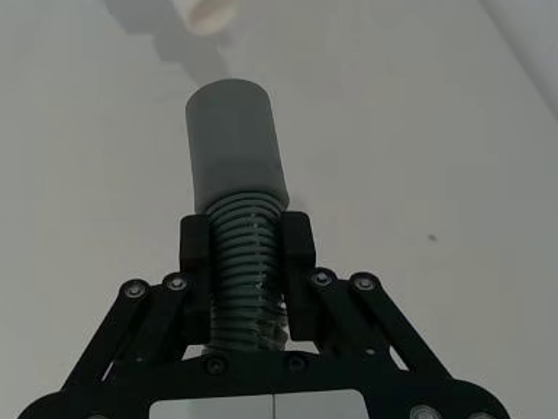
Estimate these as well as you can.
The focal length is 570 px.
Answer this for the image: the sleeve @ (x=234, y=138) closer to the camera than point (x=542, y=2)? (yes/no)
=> yes
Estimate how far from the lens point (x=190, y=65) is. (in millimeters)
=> About 346mm from the camera.
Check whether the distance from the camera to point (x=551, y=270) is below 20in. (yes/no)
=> yes
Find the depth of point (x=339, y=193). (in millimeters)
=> It's 329mm away.
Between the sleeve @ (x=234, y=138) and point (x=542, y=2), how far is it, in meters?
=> approx 0.358m
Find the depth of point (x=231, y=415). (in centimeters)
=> Depth: 10.7cm.
